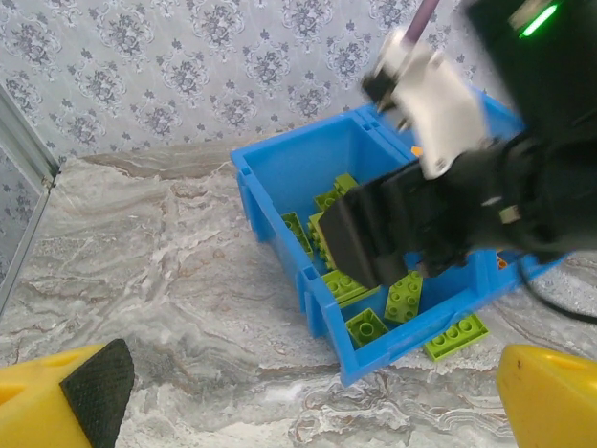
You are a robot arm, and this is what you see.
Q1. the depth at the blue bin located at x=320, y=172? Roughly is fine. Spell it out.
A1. four hundred fifty-seven millimetres

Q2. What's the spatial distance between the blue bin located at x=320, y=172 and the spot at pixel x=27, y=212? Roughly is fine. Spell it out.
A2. four hundred fifty millimetres

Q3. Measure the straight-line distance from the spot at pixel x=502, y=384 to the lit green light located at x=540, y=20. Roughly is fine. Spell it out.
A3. one hundred nine millimetres

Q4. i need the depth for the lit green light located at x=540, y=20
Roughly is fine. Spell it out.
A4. one hundred sixteen millimetres

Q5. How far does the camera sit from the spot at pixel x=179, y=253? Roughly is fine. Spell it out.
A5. four hundred fifty-three millimetres

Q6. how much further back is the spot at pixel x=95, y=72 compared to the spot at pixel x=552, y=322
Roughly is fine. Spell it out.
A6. one hundred thirty-five millimetres

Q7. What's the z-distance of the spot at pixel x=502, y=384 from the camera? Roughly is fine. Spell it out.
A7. eighty-nine millimetres

